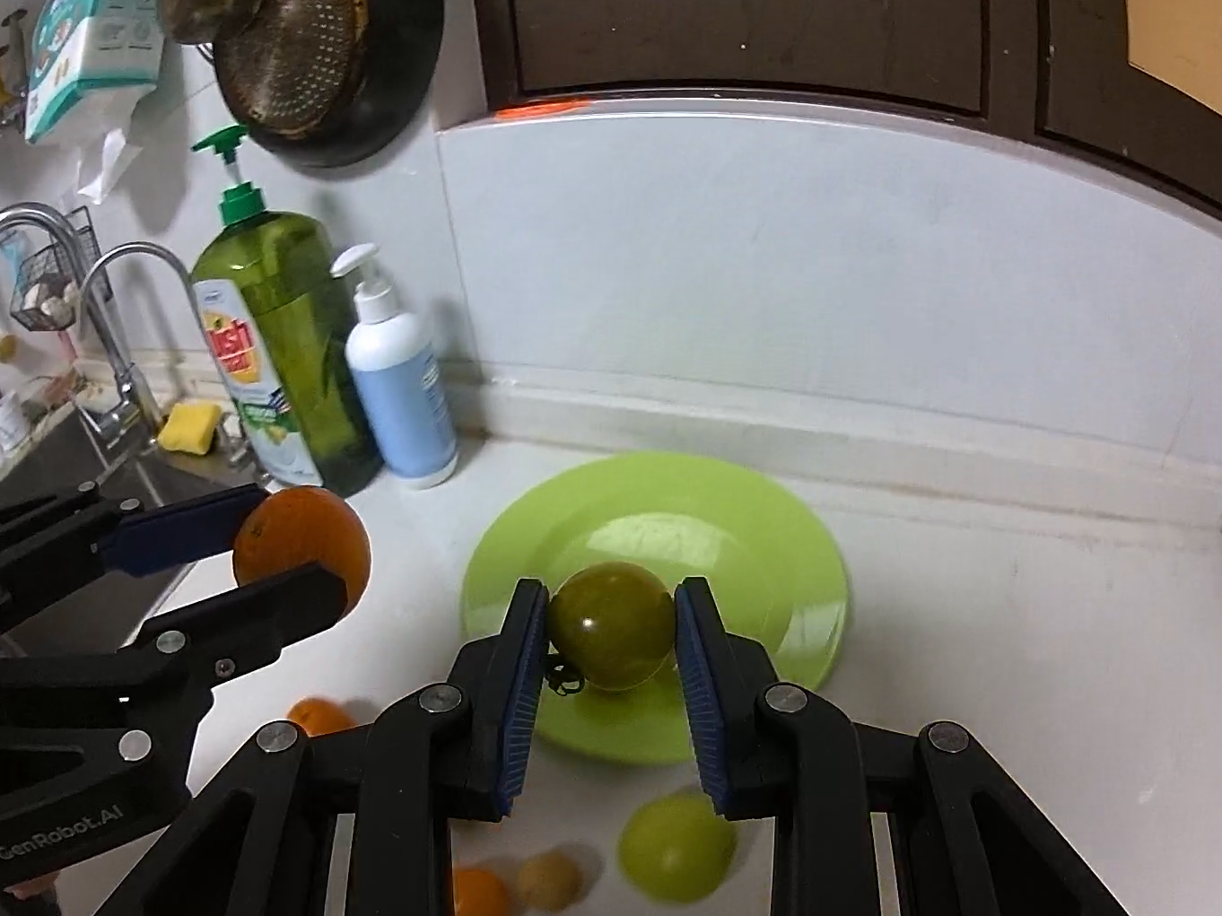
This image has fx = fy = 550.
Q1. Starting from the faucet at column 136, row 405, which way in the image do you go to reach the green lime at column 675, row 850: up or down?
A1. down

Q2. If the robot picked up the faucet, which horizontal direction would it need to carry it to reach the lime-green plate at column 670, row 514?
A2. right

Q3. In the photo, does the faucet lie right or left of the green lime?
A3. left

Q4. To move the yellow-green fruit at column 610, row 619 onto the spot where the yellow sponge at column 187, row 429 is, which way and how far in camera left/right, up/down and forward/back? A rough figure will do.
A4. 49 cm to the left, 5 cm up and 39 cm forward

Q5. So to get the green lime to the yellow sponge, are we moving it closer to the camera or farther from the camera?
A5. farther

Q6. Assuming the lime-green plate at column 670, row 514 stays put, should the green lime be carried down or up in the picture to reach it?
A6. up

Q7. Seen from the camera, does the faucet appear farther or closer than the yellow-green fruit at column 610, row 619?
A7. farther

